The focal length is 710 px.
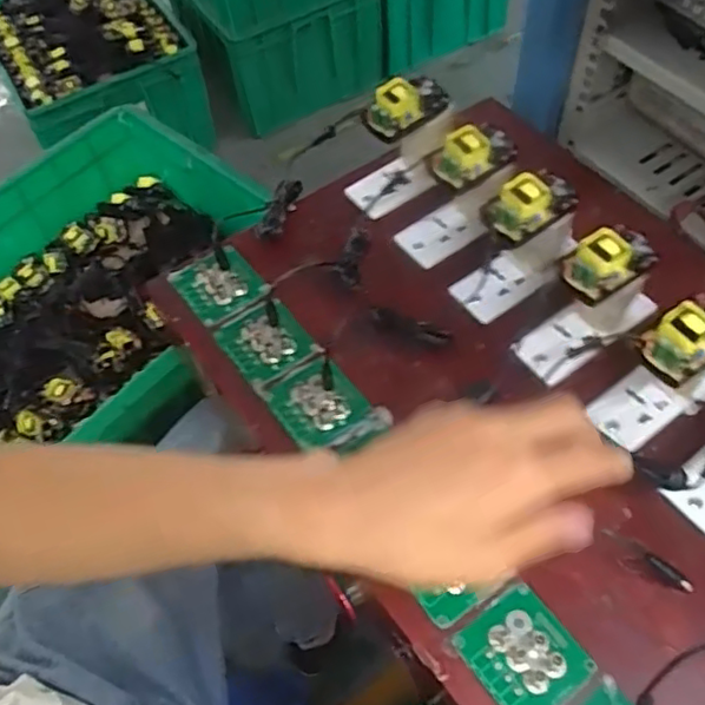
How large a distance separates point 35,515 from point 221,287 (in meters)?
0.268

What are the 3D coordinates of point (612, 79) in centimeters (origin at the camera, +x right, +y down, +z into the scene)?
(27.0, -28.4, 73.3)

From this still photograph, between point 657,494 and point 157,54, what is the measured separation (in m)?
1.477

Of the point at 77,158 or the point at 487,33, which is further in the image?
the point at 487,33

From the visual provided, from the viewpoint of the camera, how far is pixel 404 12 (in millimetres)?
1793

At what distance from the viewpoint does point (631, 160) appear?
29.12 inches

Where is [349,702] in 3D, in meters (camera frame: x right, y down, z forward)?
(-0.004, 0.541, 1.091)

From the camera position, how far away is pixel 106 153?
105.9 centimetres

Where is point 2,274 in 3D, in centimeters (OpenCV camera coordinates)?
(-50.2, -11.3, 102.0)

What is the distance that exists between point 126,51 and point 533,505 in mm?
1546

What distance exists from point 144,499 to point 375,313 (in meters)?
0.222

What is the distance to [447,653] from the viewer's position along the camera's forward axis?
17.19 inches

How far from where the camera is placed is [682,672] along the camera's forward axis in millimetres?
422

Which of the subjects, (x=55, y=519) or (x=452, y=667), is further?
(x=452, y=667)

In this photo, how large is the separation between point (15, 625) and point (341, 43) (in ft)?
4.962

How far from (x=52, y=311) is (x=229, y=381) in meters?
0.461

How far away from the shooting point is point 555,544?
0.374 meters

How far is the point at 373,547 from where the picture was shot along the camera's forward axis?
1.113 feet

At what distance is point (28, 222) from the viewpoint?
102.9 centimetres

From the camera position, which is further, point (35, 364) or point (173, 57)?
point (173, 57)

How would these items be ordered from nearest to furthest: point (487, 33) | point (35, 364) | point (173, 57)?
point (35, 364) → point (173, 57) → point (487, 33)

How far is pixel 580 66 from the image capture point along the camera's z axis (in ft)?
2.218

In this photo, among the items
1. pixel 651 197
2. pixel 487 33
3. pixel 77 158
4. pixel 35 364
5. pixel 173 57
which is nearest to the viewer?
pixel 651 197
